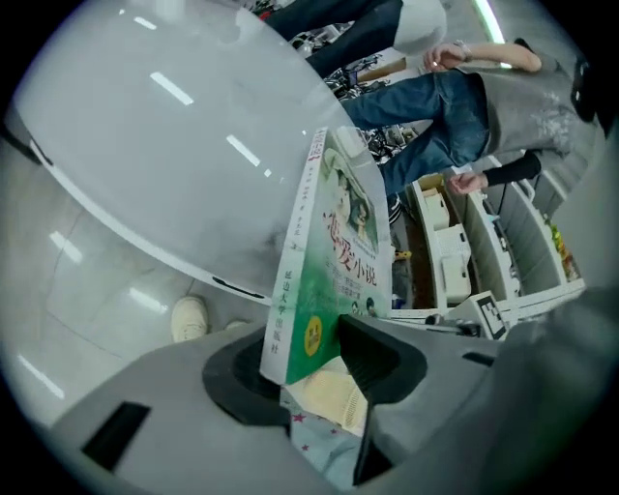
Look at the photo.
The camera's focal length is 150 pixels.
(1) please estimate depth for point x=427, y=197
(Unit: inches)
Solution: about 39.7 inches
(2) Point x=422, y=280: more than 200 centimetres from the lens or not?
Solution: no
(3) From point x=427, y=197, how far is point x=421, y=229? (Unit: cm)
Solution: about 35.8 centimetres
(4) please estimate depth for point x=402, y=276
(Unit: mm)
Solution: about 1098 millimetres
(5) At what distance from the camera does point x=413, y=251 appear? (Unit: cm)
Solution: about 121.0 centimetres
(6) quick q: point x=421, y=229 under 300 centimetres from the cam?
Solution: yes
